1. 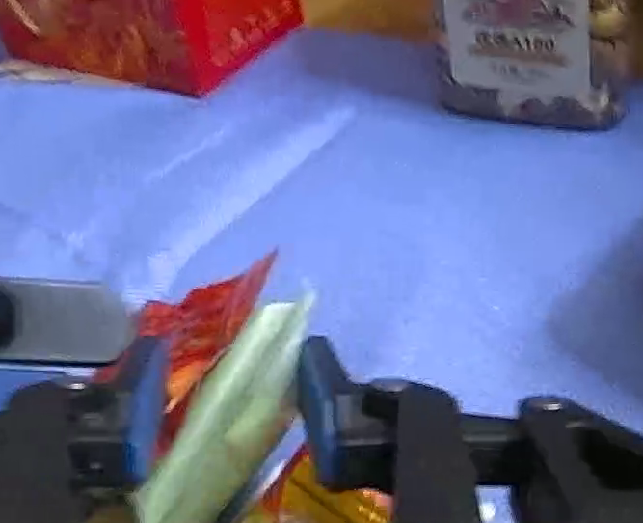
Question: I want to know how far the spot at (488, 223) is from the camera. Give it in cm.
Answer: 23.9 cm

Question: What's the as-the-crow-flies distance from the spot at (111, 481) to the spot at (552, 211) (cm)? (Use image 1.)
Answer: 18.9 cm

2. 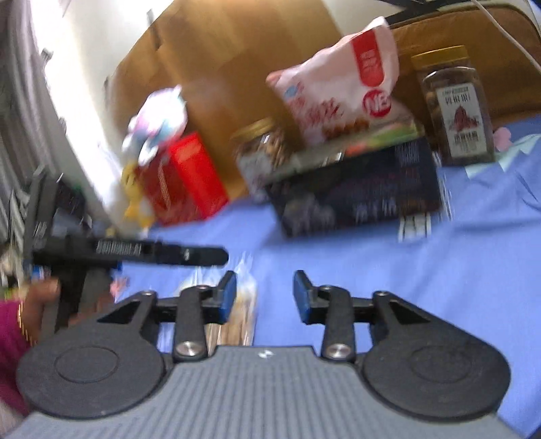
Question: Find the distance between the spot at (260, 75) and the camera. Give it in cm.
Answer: 43.4 cm

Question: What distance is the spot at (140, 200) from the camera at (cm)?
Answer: 67.3 cm

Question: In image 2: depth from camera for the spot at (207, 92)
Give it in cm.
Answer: 51.2 cm

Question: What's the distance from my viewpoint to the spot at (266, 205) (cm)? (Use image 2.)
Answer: 45.2 cm

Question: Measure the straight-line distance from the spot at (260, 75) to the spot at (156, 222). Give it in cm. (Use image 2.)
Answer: 47.8 cm

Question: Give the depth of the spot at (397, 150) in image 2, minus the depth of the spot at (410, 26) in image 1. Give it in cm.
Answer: -18.1 cm

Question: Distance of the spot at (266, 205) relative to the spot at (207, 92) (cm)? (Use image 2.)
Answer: 30.1 cm

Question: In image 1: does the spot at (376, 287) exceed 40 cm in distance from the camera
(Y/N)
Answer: N

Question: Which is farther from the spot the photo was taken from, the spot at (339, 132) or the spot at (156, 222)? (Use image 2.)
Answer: the spot at (156, 222)

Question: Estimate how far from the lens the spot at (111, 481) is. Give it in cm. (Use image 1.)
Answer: 9.1 cm

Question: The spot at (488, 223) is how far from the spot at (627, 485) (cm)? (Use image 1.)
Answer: 16.7 cm

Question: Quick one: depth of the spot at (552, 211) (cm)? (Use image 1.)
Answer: 23.9 cm

